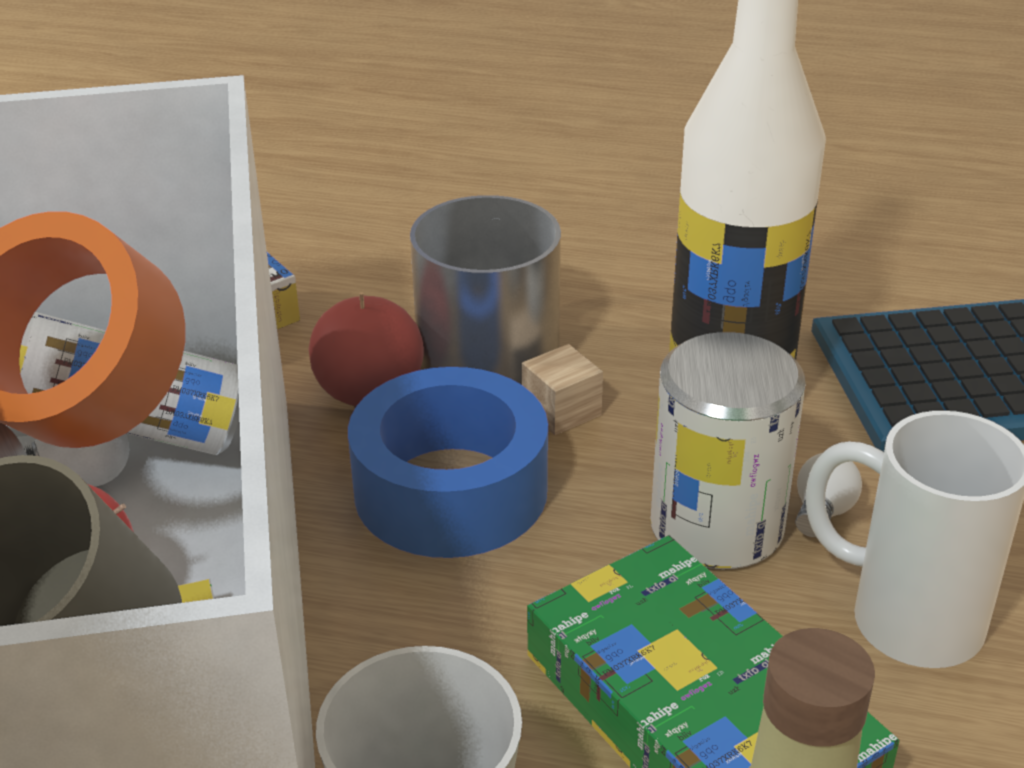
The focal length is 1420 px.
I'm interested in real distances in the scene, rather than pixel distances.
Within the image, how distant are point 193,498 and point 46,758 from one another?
1.166ft

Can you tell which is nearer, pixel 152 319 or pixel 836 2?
pixel 152 319

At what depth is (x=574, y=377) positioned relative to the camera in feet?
2.79

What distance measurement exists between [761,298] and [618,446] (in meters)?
0.13

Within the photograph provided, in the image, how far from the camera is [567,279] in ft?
3.29

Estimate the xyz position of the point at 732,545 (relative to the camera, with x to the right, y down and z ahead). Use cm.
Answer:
(11.7, 8.5, 75.2)

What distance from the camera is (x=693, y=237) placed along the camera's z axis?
78.8 centimetres

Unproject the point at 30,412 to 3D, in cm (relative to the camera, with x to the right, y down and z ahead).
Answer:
(-21.5, 1.3, 63.6)

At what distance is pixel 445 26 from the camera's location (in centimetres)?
136.5

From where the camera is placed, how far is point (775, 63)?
73.1cm

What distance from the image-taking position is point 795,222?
2.526 ft

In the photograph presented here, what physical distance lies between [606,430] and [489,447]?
7.5cm

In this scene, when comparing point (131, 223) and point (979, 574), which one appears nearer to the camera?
point (979, 574)

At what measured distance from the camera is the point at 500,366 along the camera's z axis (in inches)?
34.25

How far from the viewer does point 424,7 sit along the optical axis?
1.40 meters

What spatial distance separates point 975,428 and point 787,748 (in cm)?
32.9

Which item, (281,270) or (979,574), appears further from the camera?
(281,270)
